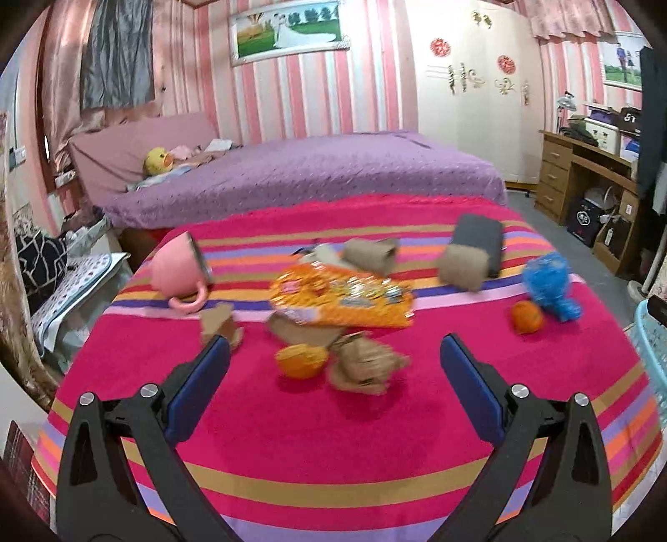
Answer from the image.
longest side of the orange snack wrapper	14.6cm
more distant: the pink mug or the striped bedspread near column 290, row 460	the pink mug
the striped bedspread near column 290, row 460–the pink mug near column 179, row 272 distance	23.8cm
